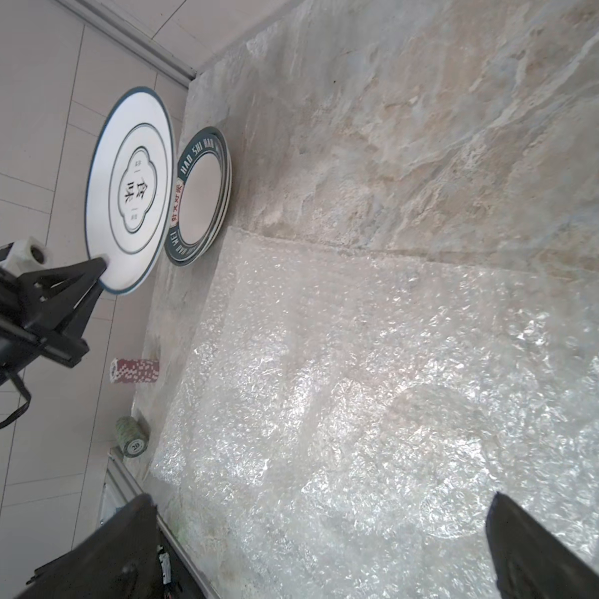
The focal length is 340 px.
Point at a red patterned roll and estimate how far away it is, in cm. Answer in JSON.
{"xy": [134, 371], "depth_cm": 59.0}
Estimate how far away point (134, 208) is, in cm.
34.5
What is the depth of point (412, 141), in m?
0.30
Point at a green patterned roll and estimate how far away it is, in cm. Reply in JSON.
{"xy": [133, 436], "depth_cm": 59.0}
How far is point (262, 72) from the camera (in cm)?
49.3
